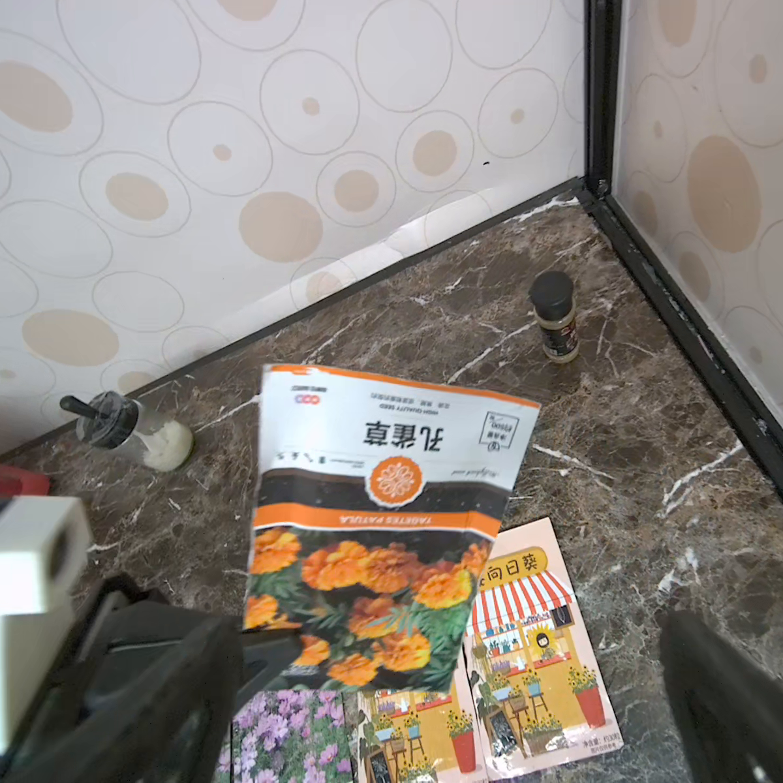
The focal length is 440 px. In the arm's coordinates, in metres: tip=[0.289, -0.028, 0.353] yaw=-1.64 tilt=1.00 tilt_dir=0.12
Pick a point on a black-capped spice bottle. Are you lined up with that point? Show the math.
Black-capped spice bottle: pixel (554, 316)
Where the gripper would land if lowered straight down: (560, 648)
Error right in the image ≈ 0.030 m
Error up in the image ≈ 0.260 m
Image right, in the arm's axes = (cos(yaw), sin(yaw)) = (cos(-1.64), sin(-1.64)) = (-0.069, -0.998)
Image up, in the arm's axes = (-sin(yaw), cos(yaw)) = (0.998, -0.069)
Move = error right * image right + error up * image up = 0.030 * (-0.069, -0.998) + 0.260 * (0.998, -0.069) = (0.257, -0.048) m
Goal = tip + move = (0.289, -0.028) + (0.257, -0.048) = (0.546, -0.076) m
Length of the move = sqrt(0.257^2 + (-0.048)^2) = 0.261 m
Lined up (within 0.02 m)? 0.261 >= 0.02, so no
